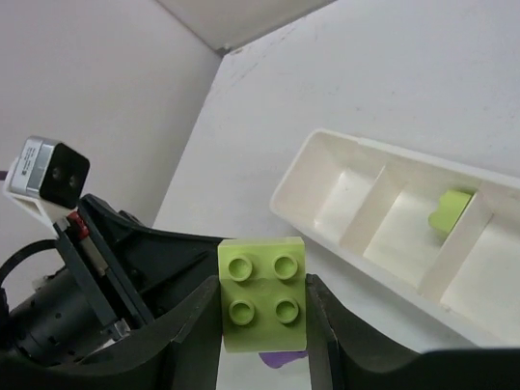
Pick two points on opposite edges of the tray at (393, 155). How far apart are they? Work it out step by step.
True span ≈ 10.1 cm
Edge pixels: (414, 305), (451, 162)
Span in pixels = √((451 − 414)² + (305 − 162)²) = 148 px
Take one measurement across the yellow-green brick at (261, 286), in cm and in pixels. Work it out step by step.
True span ≈ 4.1 cm
Edge pixels: (260, 240), (264, 351)
Span in pixels = √((264 − 260)² + (351 − 240)²) = 111 px
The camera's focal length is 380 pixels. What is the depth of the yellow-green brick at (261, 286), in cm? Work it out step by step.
Distance = focal length × true span / span in pixels = 380 × 4.1 / 111 = 14.0 cm
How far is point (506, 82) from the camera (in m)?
0.323
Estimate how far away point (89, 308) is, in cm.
23.2
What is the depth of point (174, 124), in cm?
82.2
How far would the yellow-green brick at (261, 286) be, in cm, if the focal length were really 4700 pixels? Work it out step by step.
Distance = focal length × true span / span in pixels = 4700 × 4.1 / 111 = 173.6 cm
